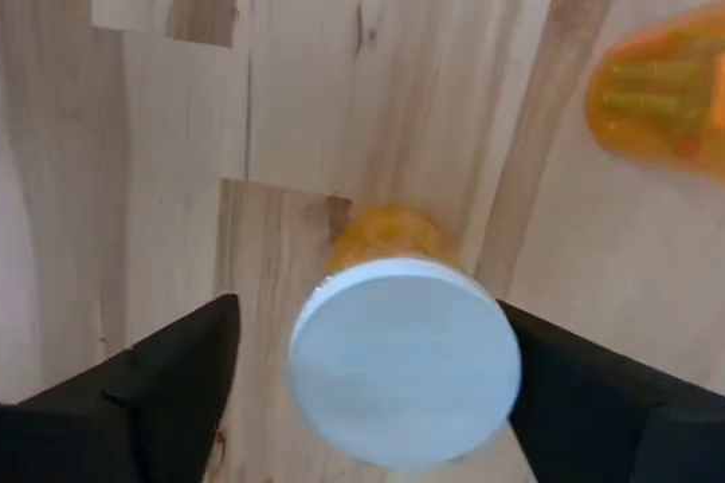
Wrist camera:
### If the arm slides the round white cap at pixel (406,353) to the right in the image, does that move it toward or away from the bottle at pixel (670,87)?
toward

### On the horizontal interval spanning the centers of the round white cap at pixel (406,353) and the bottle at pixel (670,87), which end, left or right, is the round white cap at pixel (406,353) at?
left

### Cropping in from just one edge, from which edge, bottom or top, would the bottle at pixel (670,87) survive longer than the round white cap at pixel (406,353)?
bottom

